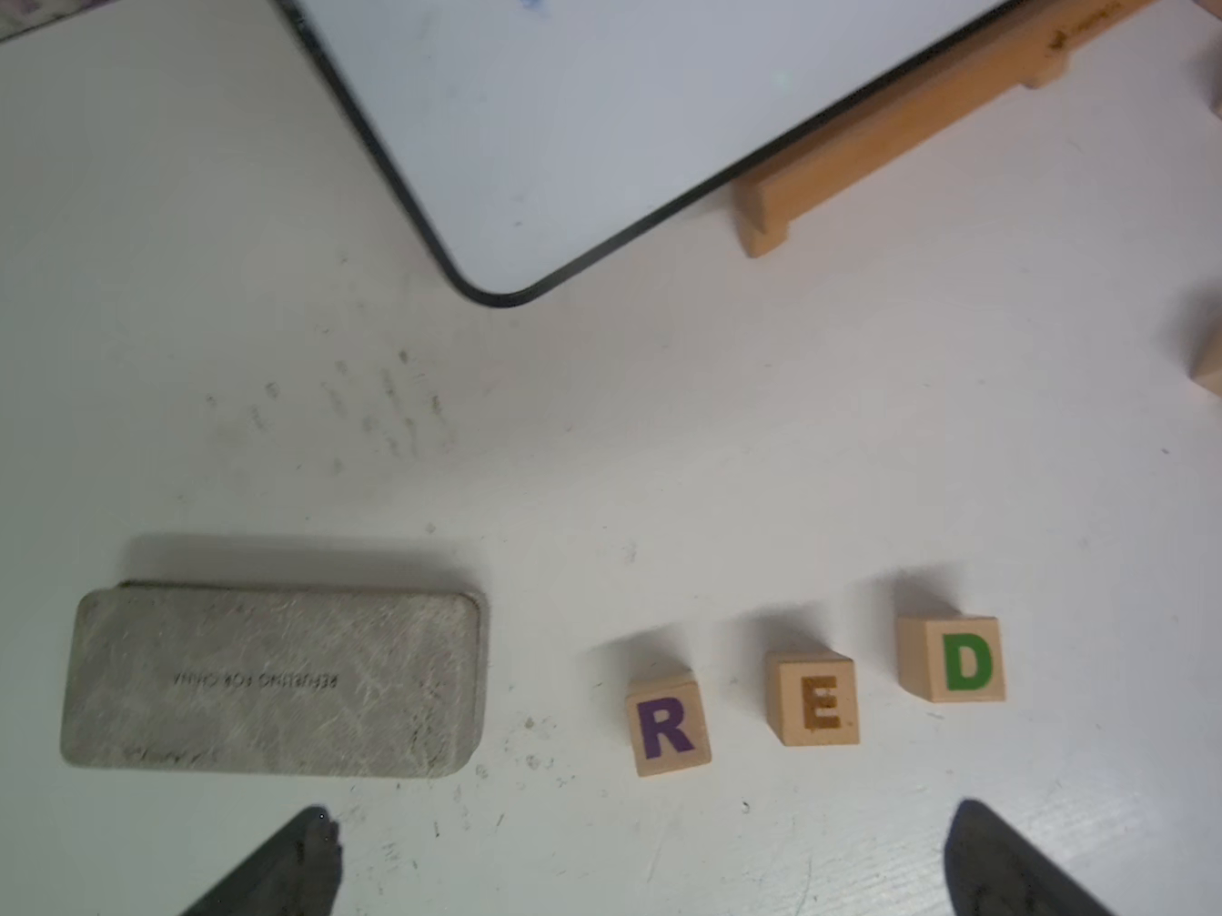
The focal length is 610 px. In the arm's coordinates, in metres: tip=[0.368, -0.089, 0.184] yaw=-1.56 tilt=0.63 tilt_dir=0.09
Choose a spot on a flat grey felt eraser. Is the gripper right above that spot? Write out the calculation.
Flat grey felt eraser: at (273, 679)
Where the gripper would land: (664, 693)
Gap right in the picture ≈ -0.153 m
Gap up in the picture ≈ 0.005 m
Picture right, in the arm's axes = (cos(yaw), sin(yaw)) = (cos(-1.56), sin(-1.56)) = (0.011, -1.000)
Picture up, in the arm's axes = (-sin(yaw), cos(yaw)) = (1.000, 0.011)
Move = gap right × picture right + gap up × picture up = -0.153 × (0.011, -1.000) + 0.005 × (1.000, 0.011) = (0.003, 0.153) m
Target = tip + move = (0.368, -0.089) + (0.003, 0.153) = (0.371, 0.064) m
Length of the move = √(0.003² + 0.153²) = 0.153 m
Lined up (within 0.02 m)? 0.153 ≥ 0.02, so no
